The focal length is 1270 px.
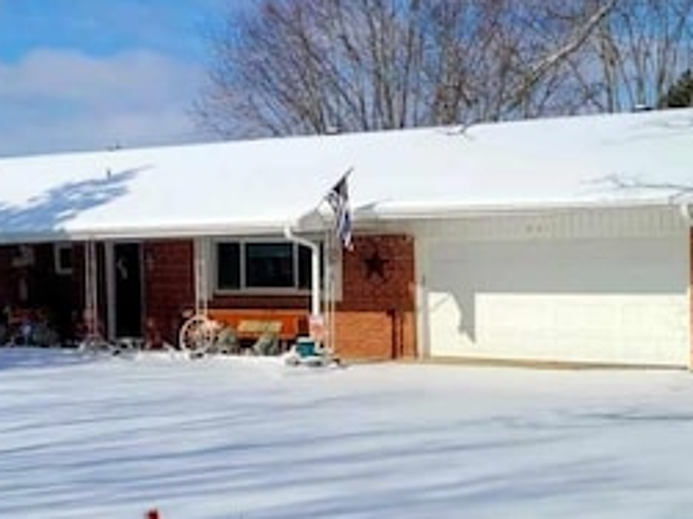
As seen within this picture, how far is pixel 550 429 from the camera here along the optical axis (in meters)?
12.3

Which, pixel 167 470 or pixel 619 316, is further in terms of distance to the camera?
pixel 619 316

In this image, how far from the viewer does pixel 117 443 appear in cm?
1177

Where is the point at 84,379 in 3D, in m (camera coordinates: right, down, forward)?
(-3.72, 1.70, 17.97)

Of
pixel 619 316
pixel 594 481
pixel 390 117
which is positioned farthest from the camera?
pixel 390 117

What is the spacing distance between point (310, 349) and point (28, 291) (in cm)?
757

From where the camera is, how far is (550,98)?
1379 inches

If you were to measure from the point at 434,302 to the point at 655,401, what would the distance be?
6092 mm

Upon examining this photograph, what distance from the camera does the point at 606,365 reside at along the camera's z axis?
18831 mm

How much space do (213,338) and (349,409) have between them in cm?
823

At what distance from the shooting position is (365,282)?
2080 cm

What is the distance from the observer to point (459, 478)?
958 centimetres

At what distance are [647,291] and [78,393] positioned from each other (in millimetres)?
8196

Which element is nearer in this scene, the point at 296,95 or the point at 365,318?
the point at 365,318

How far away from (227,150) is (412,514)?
18425 millimetres

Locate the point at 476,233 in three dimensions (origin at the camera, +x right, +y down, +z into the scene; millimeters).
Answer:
(2012, -413, 19793)

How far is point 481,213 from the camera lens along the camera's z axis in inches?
736

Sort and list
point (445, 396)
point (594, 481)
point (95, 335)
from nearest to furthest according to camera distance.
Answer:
point (594, 481), point (445, 396), point (95, 335)

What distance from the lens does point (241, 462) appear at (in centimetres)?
1057

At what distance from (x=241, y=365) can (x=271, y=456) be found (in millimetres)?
9277

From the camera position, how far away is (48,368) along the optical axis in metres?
19.8

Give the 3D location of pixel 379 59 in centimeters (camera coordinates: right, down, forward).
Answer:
(94, -574, 3622)
